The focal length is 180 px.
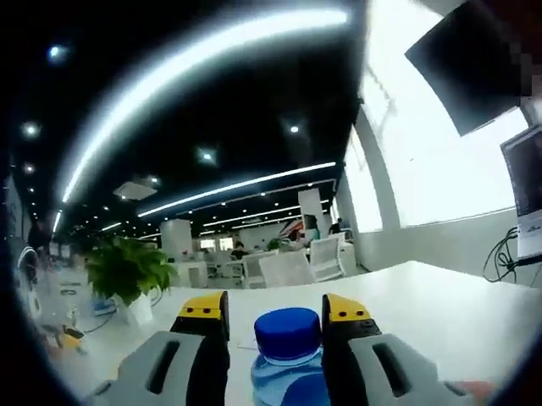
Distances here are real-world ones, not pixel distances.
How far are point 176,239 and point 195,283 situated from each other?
67.49 inches

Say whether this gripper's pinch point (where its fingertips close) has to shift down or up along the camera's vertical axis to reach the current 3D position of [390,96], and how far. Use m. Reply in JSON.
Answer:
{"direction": "up", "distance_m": 1.159}

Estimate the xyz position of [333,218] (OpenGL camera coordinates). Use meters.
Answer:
(1.722, -0.303, -5.471)

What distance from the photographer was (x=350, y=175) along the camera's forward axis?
12.448ft

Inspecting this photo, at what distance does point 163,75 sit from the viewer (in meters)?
1.26

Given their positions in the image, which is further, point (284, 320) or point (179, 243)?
point (179, 243)

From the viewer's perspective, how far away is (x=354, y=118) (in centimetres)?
260.9

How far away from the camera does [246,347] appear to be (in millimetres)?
345

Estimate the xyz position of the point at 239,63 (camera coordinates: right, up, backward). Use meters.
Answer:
(-0.437, 1.631, -1.477)

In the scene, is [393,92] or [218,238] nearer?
[393,92]

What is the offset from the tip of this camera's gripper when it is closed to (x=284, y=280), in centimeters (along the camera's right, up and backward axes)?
(3.3, -49.5, -118.2)

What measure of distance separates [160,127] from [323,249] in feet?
9.32

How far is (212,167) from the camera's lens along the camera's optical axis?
3.38 metres

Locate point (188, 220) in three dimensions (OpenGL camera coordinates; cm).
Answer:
(-284.7, -35.9, -519.0)

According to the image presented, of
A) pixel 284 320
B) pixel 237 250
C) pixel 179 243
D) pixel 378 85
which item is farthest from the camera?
pixel 179 243

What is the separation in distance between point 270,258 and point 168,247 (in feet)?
15.85

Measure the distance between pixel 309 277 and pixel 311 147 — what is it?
2688mm

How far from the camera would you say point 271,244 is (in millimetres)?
3800

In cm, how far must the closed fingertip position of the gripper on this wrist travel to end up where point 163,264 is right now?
54.8

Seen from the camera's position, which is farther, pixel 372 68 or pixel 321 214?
pixel 321 214

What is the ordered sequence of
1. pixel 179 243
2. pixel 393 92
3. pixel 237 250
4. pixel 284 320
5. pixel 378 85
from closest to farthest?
pixel 284 320 < pixel 393 92 < pixel 378 85 < pixel 237 250 < pixel 179 243

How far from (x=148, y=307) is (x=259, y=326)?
2.207ft

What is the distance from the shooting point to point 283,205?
547.5 cm

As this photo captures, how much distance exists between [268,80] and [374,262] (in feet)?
10.42

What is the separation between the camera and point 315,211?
5.23 m

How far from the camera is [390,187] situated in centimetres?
182.8

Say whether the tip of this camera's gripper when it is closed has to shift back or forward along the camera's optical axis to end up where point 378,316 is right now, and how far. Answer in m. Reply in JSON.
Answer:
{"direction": "forward", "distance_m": 0.237}
